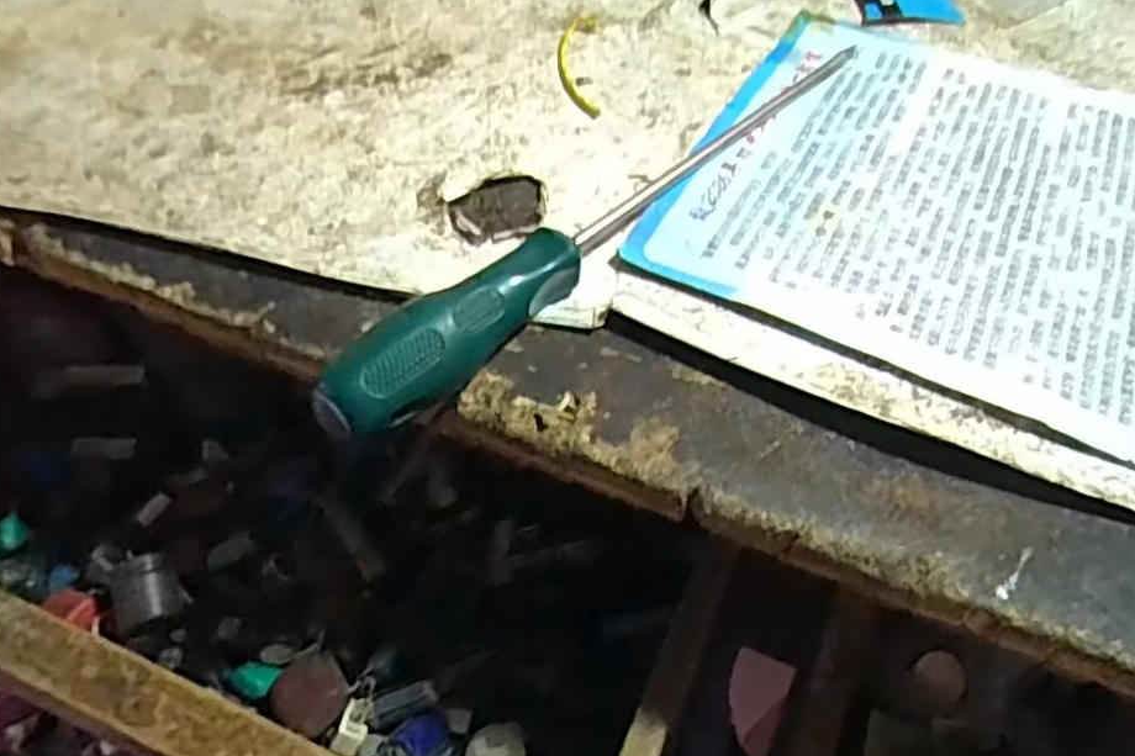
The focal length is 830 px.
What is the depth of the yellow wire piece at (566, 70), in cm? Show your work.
Edge pixels: (581, 16), (586, 116)
Real size across the line of sight ~ 4.6 cm
Size in pixels = sqrt((586 - 581)**2 + (116 - 16)**2) = 100 px
Distance from the camera = focal length * real size / size in pixels = 830 * 4.6 / 100 = 38.2 cm
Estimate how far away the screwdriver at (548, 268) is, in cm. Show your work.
Edge pixels: (315, 413), (856, 53)
Real size across the line of sight ~ 24.2 cm
Size in pixels = sqrt((856 - 315)**2 + (413 - 53)**2) = 650 px
Distance from the camera = focal length * real size / size in pixels = 830 * 24.2 / 650 = 30.9 cm
